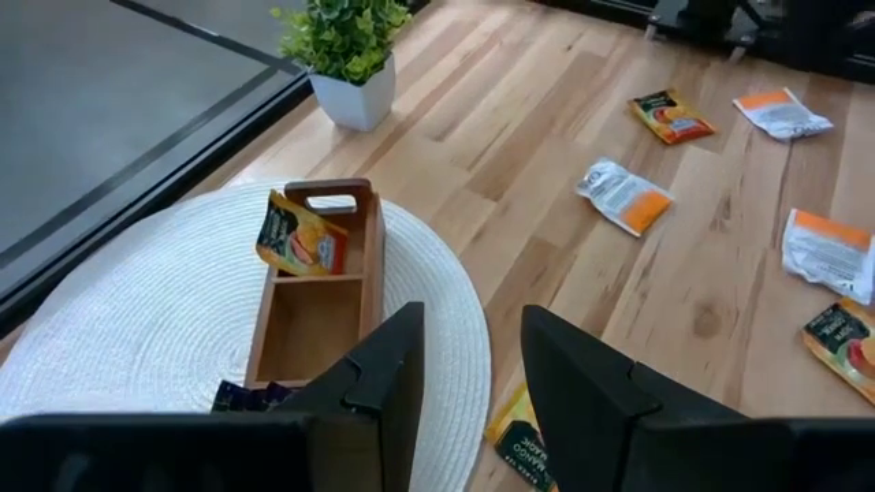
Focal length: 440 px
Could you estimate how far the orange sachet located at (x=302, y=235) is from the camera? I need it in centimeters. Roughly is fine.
35 centimetres
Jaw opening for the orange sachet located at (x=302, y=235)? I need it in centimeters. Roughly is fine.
8 centimetres
